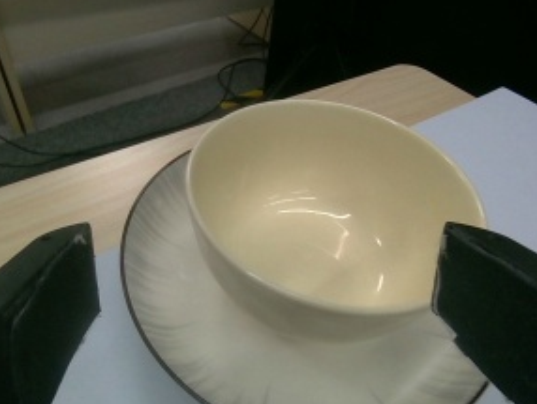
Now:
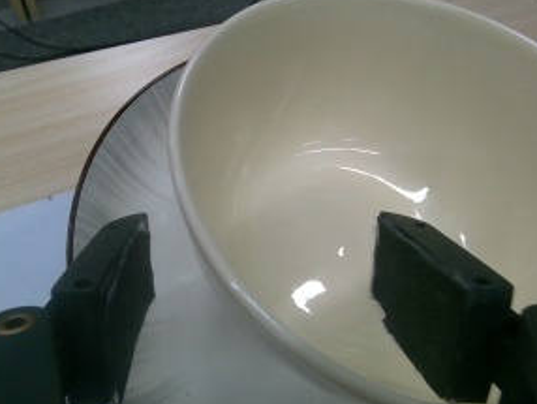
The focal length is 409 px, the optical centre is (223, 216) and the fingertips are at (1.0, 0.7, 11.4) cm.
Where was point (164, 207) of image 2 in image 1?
[179, 253]
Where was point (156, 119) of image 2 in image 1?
[167, 193]
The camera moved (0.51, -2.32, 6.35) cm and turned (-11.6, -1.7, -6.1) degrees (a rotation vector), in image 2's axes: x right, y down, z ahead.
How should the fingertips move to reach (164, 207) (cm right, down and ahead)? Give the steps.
Match in image 1: (179, 253)
Lens distortion: small
Corrected for the turn = (179, 253) rotated by (11.6, 1.7, 6.1) degrees = (192, 166)
Disparity in y = 166 - 207 = -41 px
Pixels from centre = 166 - 216 = -50 px
Depth = (focal length * move down - pixels from centre * move ahead) / disparity = (409 * (-2.32) - (-50) * 6.35) / (-41) = (-948.88 - (-317.5)) / (-41) = -631.38 / (-41) = 15.4 cm
Right of the camera = (x - centre x) * depth / focal length = (164 - 223) * 15.4 / 409 = -2.2 cm
Down from the camera = (y - centre y) * depth / focal length = (207 - 216) * 15.4 / 409 = -0.3 cm
From the fingertips = (right, down, depth) - fingertips = (-2.2, -0.3, 15.4) - (1.0, 0.7, 11.4) = (-3.2, -1.0, 4.0) cm
If I closed now, would that point be between the fingertips? no
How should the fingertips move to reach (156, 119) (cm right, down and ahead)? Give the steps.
Match in image 1: (167, 193)
Lens distortion: small
Corrected for the turn = (167, 193) rotated by (11.6, 1.7, 6.1) degrees = (185, 103)
Disparity in x = 185 - 156 = 29 px
Pixels from centre = 185 - 223 = -38 px
Depth = (focal length * move right - pixels from centre * move ahead) / disparity = (409 * 0.51 - (-38) * 6.35) / 29 = (208.59 - (-241.3)) / 29 = 449.89 / 29 = 15.5 cm
Right of the camera = (x - centre x) * depth / focal length = (156 - 223) * 15.5 / 409 = -2.5 cm
Down from the camera = (y - centre y) * depth / focal length = (119 - 216) * 15.5 / 409 = -3.7 cm
From the fingertips = (right, down, depth) - fingertips = (-2.5, -3.7, 15.5) - (1.0, 0.7, 11.4) = (-3.5, -4.4, 4.1) cm
If I closed now, would that point be between the fingertips? no
